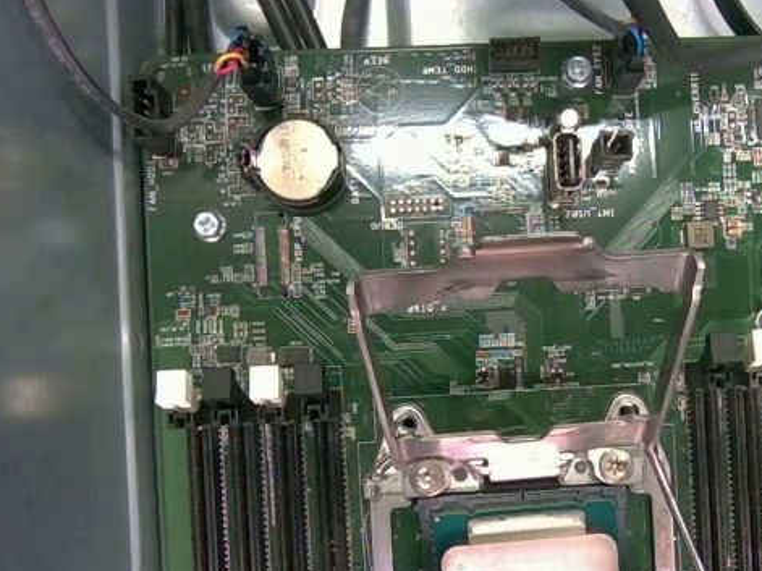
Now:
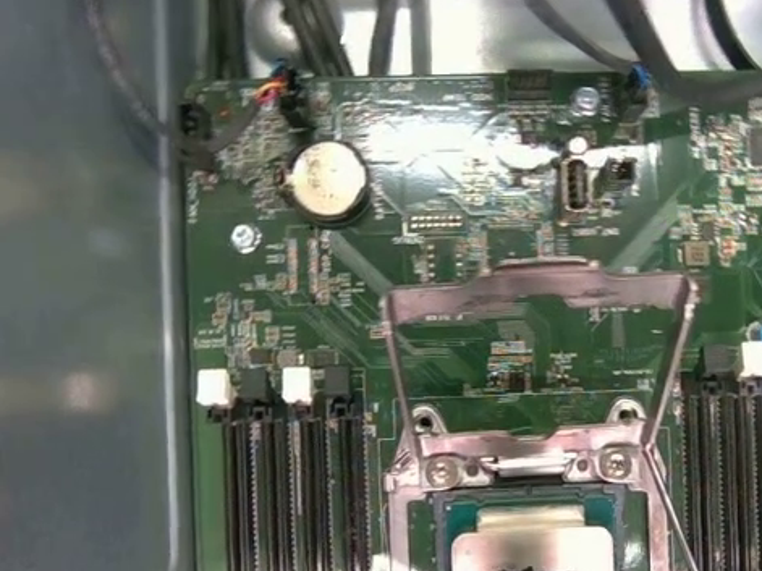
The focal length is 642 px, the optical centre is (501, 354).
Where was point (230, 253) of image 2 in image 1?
[193, 243]
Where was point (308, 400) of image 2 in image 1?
[278, 401]
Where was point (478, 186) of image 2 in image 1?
[462, 166]
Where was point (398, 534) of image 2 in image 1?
[381, 545]
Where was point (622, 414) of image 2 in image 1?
[622, 411]
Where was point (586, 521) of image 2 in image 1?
[587, 528]
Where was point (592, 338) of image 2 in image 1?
[588, 329]
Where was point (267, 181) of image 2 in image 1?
[232, 165]
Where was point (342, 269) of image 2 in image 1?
[315, 258]
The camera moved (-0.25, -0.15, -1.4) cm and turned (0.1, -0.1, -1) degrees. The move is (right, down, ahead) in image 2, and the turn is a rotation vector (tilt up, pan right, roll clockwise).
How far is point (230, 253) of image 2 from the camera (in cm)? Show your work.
Match in image 1: (193, 243)
Lens distortion: small
With the camera's turn undone = (193, 243) rotated by (-0.1, 0.1, 1) degrees = (196, 239)
Shift in x = 196 - 230 = -34 px
Pixels from centre = 196 - 501 = -305 px
Depth = (focal length * move right - pixels from centre * move ahead) / shift = (642 * (-0.25) - (-305) * (-1.4)) / (-34) = (-160.5 - 427) / (-34) = -587.5 / (-34) = 17.3 cm
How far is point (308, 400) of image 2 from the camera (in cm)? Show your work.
Match in image 1: (278, 401)
Lens distortion: small
With the camera's turn undone = (278, 401) rotated by (-0.1, 0.1, 1) degrees = (278, 398)
Shift in x = 278 - 308 = -30 px
Pixels from centre = 278 - 501 = -223 px
Depth = (focal length * move right - pixels from centre * move ahead) / shift = (642 * (-0.25) - (-223) * (-1.4)) / (-30) = (-160.5 - 312.2) / (-30) = -472.7 / (-30) = 15.8 cm
